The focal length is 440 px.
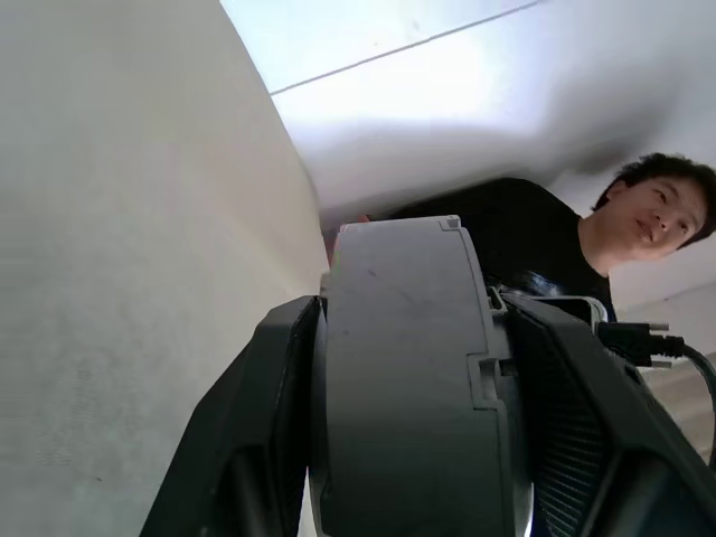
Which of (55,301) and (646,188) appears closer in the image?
(55,301)

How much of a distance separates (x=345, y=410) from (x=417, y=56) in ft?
2.42

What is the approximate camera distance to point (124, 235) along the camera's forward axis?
0.633 feet

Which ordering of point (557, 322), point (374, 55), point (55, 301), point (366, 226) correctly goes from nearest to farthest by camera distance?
point (557, 322)
point (366, 226)
point (55, 301)
point (374, 55)

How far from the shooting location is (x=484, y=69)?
2.421 ft

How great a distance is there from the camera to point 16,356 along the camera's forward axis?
0.400ft

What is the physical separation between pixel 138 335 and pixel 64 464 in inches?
2.50

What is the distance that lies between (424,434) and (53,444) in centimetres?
11.6

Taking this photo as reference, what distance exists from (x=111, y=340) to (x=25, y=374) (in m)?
0.04

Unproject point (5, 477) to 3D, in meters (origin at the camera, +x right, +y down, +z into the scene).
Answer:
(-0.089, 0.052, 0.109)

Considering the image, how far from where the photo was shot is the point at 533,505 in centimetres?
7.9

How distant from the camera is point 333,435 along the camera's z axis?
70 mm

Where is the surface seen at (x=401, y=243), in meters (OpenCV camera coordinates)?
(0.010, -0.006, 0.102)

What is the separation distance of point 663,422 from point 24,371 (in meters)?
0.15

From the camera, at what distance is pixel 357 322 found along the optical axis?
3.24 inches

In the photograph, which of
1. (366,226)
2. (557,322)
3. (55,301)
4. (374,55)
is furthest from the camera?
(374,55)

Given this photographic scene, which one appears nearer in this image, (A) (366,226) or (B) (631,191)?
(A) (366,226)

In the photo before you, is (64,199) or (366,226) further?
(64,199)

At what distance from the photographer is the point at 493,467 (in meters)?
0.07

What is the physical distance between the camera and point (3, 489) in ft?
0.35

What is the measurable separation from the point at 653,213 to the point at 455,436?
93.0 cm

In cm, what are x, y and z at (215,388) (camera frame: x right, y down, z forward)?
(-2.2, 1.9, 6.8)

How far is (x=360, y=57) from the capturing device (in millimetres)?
708
